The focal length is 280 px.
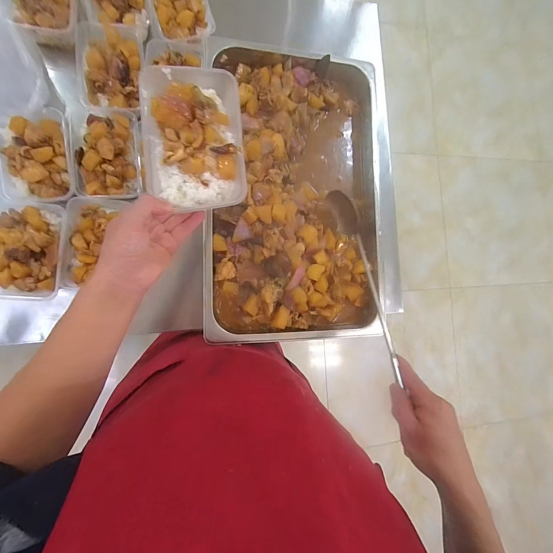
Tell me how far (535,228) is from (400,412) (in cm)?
203.2

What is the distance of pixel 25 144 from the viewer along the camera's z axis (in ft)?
1.60

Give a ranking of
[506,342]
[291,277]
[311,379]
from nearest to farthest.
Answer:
1. [291,277]
2. [311,379]
3. [506,342]

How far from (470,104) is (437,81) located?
29.7 centimetres

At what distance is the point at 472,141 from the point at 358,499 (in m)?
2.17

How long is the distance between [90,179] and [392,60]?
6.473 ft

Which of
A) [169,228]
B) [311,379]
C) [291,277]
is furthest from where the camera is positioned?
[311,379]

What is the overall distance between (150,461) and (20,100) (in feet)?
2.14

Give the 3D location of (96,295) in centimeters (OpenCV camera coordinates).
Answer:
(-19.3, 2.0, 30.0)

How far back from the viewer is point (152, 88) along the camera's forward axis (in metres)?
0.32

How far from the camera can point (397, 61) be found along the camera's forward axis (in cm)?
171.8

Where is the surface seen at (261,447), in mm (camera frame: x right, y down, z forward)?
(-14, 152, 252)

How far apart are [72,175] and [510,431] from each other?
2252 millimetres

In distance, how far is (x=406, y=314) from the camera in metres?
1.52

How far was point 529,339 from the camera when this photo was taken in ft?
5.44

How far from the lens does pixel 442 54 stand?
1.79 meters

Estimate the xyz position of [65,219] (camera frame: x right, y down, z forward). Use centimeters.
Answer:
(-37.7, -10.2, 49.9)

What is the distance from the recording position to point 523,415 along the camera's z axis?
1604 millimetres

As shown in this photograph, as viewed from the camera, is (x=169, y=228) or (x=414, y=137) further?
(x=414, y=137)

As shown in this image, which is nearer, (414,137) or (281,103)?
(281,103)

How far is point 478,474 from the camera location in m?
1.54

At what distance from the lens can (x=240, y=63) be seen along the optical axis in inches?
20.26
